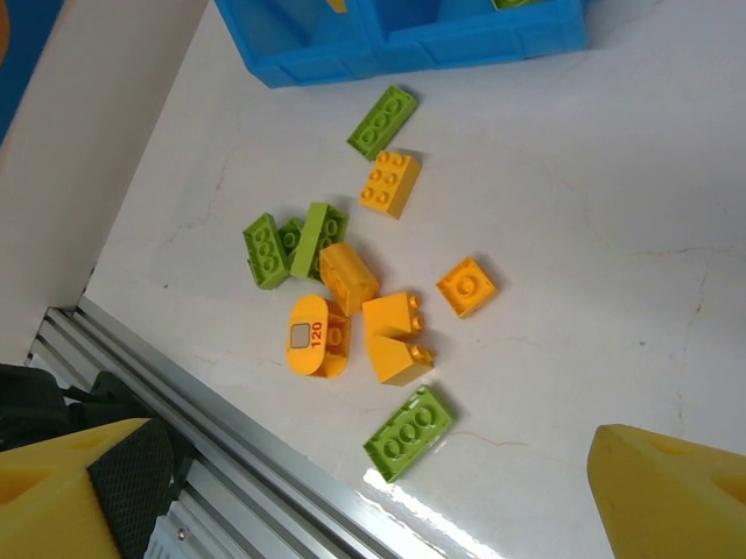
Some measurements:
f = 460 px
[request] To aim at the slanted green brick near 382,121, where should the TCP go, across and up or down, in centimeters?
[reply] 0.6 centimetres right, then 1.6 centimetres up
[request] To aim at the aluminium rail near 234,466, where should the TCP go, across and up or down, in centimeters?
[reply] 12.4 centimetres left, then 25.6 centimetres down
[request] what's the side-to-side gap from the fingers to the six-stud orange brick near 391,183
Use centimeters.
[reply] 1.1 centimetres right
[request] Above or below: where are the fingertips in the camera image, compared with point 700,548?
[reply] Above
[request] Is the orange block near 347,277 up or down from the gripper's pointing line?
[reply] Down
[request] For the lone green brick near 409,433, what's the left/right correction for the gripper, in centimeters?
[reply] 2.4 centimetres right
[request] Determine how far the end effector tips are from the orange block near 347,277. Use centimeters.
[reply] Approximately 25.3 centimetres
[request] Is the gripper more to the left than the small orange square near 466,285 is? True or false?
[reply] True
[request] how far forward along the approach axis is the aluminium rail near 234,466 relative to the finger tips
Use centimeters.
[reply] Approximately 21.5 centimetres
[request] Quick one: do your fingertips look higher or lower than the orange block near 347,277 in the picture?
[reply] Lower
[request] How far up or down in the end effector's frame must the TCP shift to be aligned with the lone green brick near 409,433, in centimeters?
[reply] 16.2 centimetres down
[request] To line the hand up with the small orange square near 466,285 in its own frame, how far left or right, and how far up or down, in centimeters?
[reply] 6.2 centimetres right, then 7.3 centimetres down
